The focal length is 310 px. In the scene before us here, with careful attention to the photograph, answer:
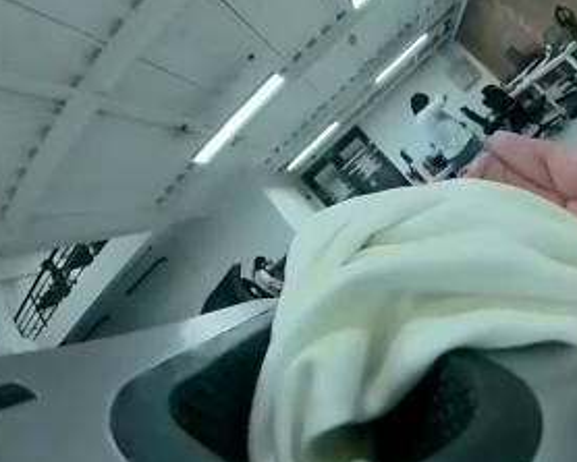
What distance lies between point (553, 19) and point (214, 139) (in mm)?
4655

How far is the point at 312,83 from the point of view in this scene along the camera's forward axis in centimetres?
404.6

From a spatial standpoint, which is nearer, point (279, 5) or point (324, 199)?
point (279, 5)

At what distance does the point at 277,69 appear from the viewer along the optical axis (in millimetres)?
3264

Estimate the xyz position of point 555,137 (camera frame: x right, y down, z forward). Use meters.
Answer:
(3.379, -1.025, 3.029)

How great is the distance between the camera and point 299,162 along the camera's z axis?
526.6cm

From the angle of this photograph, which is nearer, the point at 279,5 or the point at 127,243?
the point at 279,5

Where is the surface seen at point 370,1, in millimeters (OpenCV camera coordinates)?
(886, -2592, 2860)

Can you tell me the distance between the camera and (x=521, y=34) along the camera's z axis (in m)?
3.502

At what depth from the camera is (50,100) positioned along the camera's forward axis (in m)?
1.846

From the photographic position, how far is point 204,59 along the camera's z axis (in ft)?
7.991

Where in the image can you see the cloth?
(488,282)

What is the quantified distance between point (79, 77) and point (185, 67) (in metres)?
0.877

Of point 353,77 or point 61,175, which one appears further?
point 353,77

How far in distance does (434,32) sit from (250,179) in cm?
417.8

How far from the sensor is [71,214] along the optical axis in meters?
3.172

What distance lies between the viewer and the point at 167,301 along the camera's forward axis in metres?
5.309

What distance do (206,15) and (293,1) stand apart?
901 millimetres
